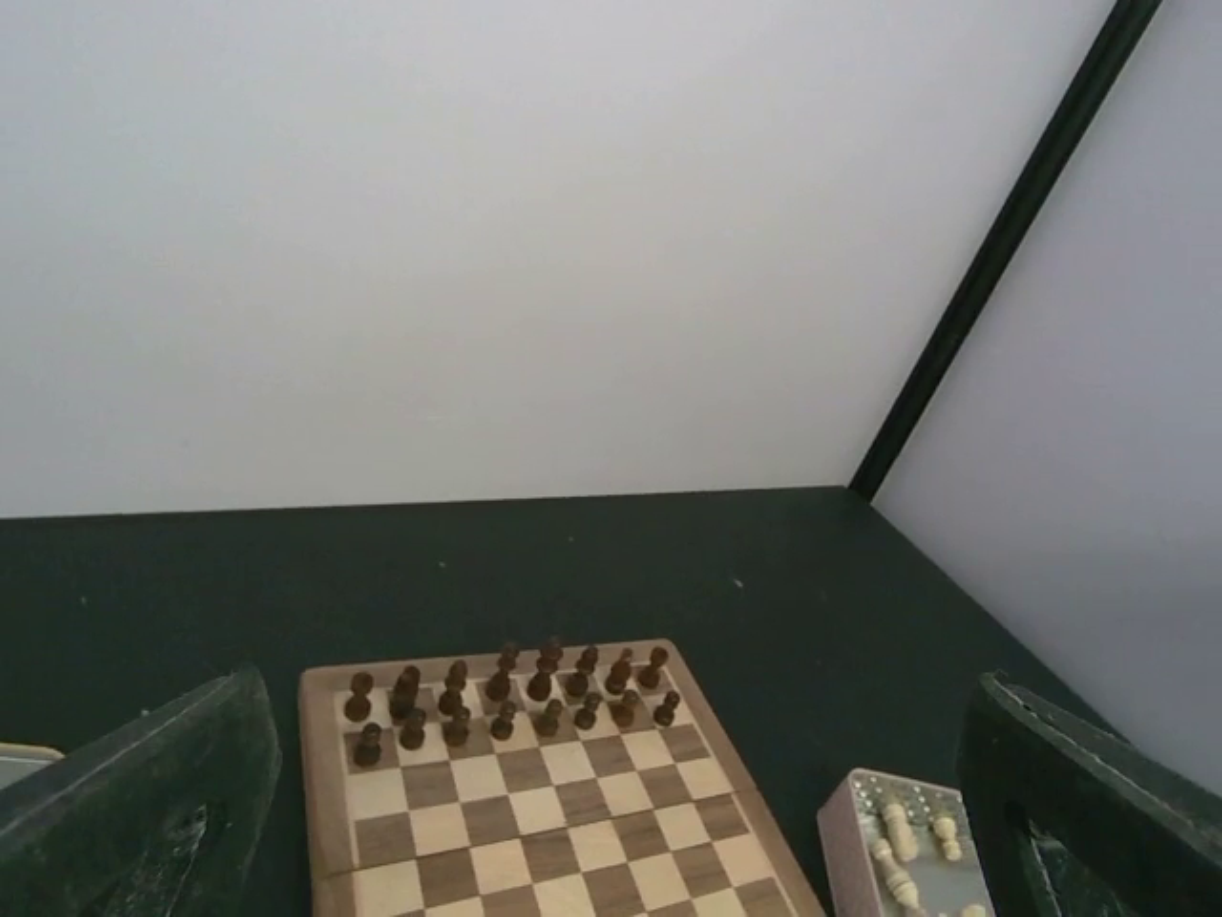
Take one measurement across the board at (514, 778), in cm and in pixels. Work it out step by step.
Actual size ≈ 29.1 cm
Edges: (306, 778), (749, 778)
Size in pixels = 749 − 306 = 443 px
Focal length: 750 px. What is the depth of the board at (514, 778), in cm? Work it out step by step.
Distance from the camera = focal length × actual size ÷ size in pixels = 750 × 29.1 ÷ 443 = 49.3 cm
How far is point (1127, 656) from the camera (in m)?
0.777
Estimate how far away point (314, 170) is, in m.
0.531
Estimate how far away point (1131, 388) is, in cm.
77.5
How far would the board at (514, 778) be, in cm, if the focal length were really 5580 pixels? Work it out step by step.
Distance from the camera = focal length × actual size ÷ size in pixels = 5580 × 29.1 ÷ 443 = 366.5 cm
